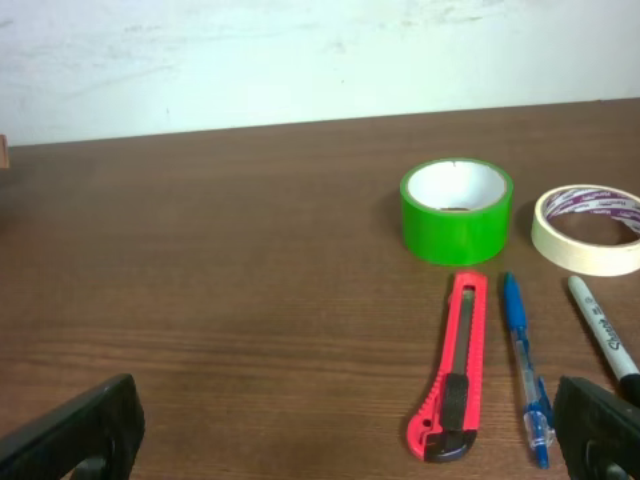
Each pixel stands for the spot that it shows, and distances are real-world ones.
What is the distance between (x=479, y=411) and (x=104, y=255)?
37.0 centimetres

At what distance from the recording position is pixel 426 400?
25.8 centimetres

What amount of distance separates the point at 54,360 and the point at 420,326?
0.27 metres

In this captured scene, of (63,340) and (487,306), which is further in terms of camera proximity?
(63,340)

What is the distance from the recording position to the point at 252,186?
0.50 meters

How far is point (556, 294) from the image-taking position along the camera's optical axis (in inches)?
11.92

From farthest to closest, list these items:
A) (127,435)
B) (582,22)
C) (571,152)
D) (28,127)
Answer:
(28,127)
(582,22)
(571,152)
(127,435)

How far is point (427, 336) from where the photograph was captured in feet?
0.96

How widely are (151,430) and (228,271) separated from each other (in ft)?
0.47

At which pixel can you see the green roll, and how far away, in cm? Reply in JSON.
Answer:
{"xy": [456, 212], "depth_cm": 31.5}

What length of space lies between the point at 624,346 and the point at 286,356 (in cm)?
22.1

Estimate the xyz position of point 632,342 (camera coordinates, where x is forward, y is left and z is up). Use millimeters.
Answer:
(261, -200, -65)

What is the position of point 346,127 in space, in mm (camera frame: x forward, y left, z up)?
(588, -37, 153)

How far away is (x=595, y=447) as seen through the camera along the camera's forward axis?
7.7 centimetres

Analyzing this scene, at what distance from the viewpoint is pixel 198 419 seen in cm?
27.6

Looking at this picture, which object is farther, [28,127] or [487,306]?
[28,127]

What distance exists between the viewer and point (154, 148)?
633 mm

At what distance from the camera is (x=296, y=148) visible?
562mm
